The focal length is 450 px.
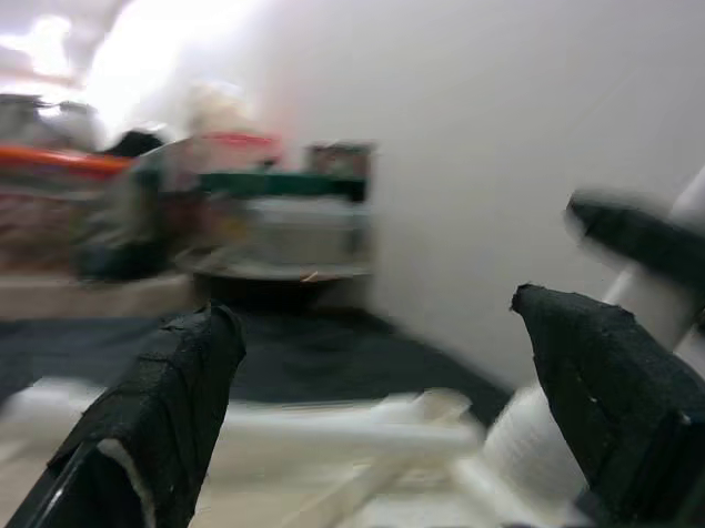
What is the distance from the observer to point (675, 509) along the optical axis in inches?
2.48

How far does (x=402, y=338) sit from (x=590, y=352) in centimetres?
78.8

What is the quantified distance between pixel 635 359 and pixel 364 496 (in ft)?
1.288

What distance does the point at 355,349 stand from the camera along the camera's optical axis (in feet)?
2.607

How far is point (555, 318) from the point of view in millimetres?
87

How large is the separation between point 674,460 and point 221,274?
886mm

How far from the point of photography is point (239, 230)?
932mm

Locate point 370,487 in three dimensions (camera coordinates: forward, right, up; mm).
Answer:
(413, 16, -205)

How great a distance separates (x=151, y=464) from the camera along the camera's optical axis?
0.066m

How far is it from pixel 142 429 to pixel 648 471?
0.233 ft

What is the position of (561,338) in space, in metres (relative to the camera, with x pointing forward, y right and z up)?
(0.085, 0.040, -0.014)

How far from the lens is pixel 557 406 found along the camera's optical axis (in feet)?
0.285

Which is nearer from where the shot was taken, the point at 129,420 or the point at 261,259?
the point at 129,420

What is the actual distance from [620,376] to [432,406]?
49.3cm

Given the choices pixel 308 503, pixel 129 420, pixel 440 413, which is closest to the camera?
pixel 129 420

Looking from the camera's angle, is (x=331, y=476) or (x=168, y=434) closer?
(x=168, y=434)

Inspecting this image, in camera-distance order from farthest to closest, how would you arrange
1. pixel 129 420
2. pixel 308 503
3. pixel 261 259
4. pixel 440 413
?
1. pixel 261 259
2. pixel 440 413
3. pixel 308 503
4. pixel 129 420

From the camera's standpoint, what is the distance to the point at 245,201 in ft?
2.930

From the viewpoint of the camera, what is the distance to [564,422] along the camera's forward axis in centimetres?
8.5

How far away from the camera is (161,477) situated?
0.068 metres

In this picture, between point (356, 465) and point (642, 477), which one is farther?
point (356, 465)

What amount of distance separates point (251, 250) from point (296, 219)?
4.41 inches

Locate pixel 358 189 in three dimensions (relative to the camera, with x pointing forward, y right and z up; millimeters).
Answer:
(1020, 13, 168)
